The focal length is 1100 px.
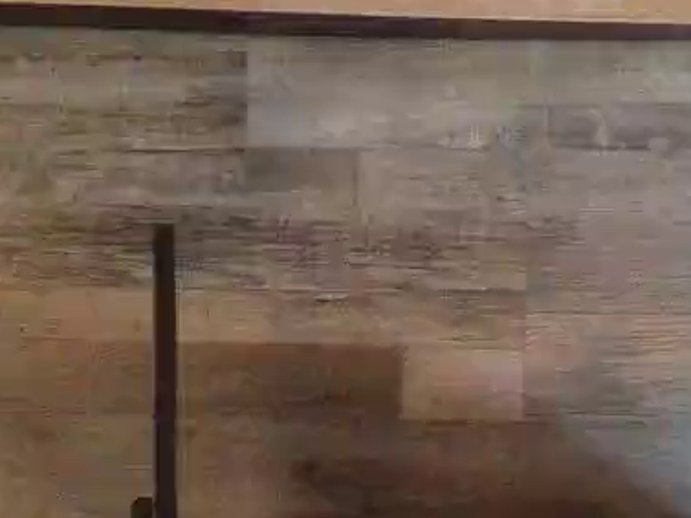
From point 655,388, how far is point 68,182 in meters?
0.543

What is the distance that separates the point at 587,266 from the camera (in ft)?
3.104

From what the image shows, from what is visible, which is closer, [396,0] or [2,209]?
[396,0]

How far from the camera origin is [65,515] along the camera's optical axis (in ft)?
3.239

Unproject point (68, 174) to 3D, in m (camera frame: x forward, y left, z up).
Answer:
(1.004, 0.240, 0.072)

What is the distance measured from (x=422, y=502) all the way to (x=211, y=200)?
32.2cm

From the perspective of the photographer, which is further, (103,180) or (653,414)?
(103,180)

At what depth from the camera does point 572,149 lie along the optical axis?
954mm

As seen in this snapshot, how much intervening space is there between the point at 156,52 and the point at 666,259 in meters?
0.480

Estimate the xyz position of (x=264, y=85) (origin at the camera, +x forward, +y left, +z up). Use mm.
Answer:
(989, 69, 151)

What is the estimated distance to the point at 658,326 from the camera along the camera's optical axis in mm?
936

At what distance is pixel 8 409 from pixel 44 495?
82 mm

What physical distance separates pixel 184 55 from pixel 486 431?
42.1 cm

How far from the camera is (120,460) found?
3.230ft

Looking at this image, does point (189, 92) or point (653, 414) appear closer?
point (653, 414)

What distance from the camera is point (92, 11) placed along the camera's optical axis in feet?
3.169

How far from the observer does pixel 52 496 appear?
0.990 m

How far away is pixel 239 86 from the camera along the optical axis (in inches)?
39.04

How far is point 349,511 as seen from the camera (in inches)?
37.66

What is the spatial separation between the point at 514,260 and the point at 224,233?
255 millimetres

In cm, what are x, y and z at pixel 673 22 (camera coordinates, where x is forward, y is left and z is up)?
(88.3, -26.4, 19.0)
